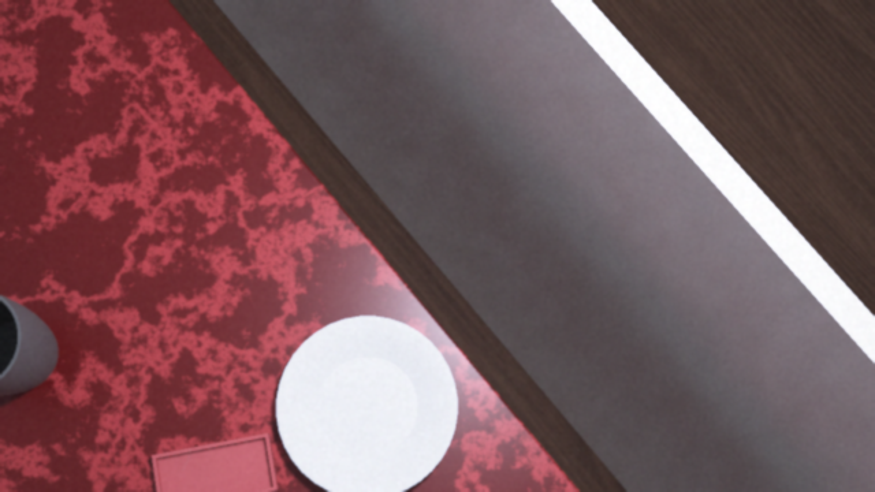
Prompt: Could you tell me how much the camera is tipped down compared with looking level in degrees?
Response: 79

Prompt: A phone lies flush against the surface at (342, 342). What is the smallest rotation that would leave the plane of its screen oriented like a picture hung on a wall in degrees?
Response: 62

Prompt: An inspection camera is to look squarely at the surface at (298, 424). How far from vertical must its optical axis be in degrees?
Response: 28

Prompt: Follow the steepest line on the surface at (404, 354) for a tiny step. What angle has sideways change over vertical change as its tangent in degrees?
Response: 62

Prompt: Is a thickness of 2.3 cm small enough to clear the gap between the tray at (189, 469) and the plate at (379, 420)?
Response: no

